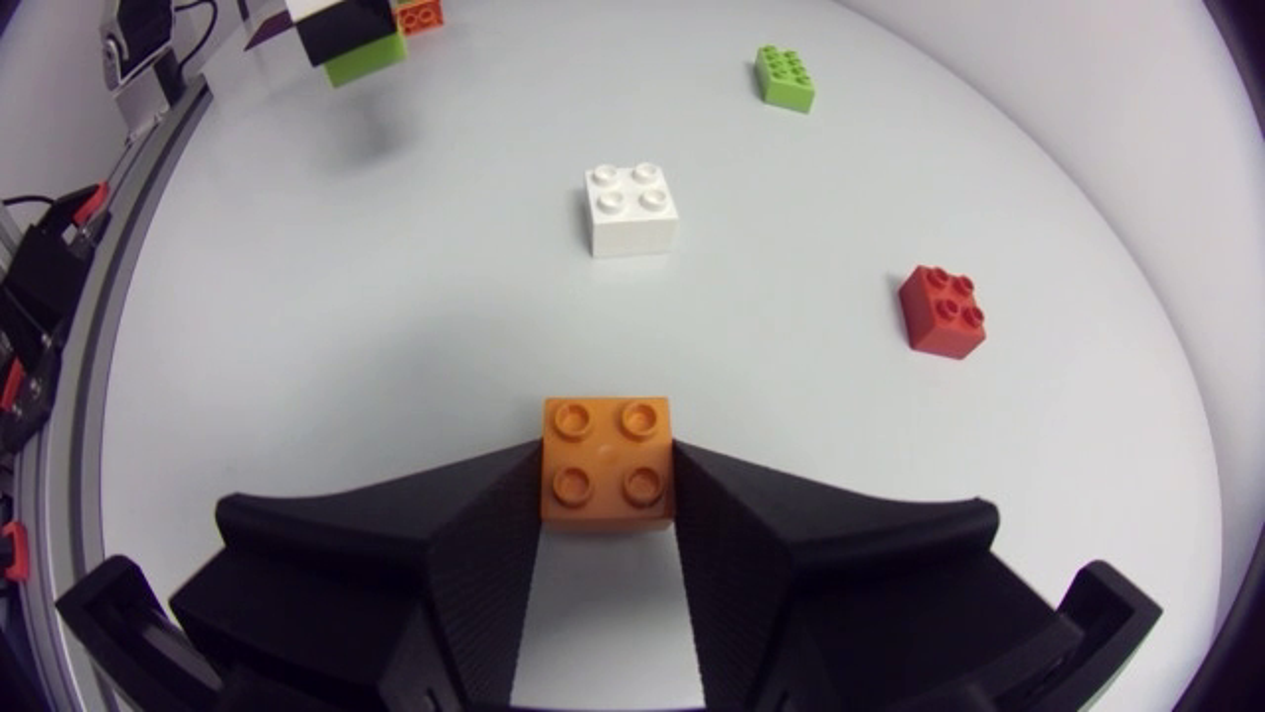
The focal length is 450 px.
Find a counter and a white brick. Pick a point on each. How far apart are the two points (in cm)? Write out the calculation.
Counter: pixel (398, 319), depth ~ 15.3 cm
White brick: pixel (633, 206), depth ~ 16.0 cm
Gap in the image plane ~ 9.6 cm
Depth gap = 16.0 - 15.3 = 0.7 cm
Total distance = sqrt(gap in the image plane**2 + depth gap**2) = sqrt(9.6**2 + 0.7**2) = 9.6 cm
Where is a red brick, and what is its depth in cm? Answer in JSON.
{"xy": [943, 311], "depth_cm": 14.2}
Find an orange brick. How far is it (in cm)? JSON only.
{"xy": [607, 455], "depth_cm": 10.3}
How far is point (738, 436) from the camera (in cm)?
13.6
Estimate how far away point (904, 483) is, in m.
0.127
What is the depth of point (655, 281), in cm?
16.7
